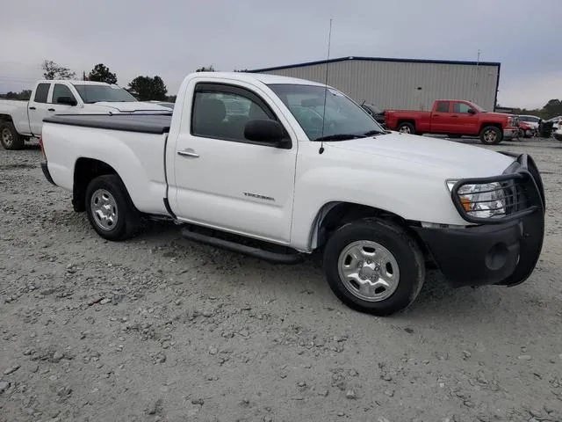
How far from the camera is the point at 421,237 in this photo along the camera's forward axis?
11.1ft

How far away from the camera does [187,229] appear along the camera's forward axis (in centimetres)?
473

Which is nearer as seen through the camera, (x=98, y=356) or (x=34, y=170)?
(x=98, y=356)

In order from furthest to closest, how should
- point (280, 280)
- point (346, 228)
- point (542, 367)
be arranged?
point (280, 280) → point (346, 228) → point (542, 367)

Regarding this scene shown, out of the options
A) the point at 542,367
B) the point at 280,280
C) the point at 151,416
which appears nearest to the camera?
the point at 151,416

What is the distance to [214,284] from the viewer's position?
4.32 meters

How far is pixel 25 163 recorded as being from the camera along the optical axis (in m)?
11.3

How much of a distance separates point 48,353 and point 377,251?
236cm

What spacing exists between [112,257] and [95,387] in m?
2.26

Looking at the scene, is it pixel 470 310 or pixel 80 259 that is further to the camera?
pixel 80 259

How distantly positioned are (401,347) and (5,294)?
3222 mm

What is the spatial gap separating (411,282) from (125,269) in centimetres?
269

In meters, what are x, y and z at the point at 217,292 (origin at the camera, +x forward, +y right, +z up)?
(4.16, -0.55, -0.70)

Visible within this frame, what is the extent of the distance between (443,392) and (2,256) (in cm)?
438

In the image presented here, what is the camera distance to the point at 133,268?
4664mm

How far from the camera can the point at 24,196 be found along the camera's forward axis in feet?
25.3

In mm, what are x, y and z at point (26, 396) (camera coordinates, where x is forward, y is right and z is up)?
(2775, -1453, -1057)

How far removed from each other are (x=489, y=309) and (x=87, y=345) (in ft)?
10.1

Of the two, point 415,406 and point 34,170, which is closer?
point 415,406

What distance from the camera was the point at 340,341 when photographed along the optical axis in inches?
134

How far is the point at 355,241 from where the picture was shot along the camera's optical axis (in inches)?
144

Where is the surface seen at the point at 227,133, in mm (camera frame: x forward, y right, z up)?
(4242, -464, 679)

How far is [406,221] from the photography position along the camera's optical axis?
11.6 feet
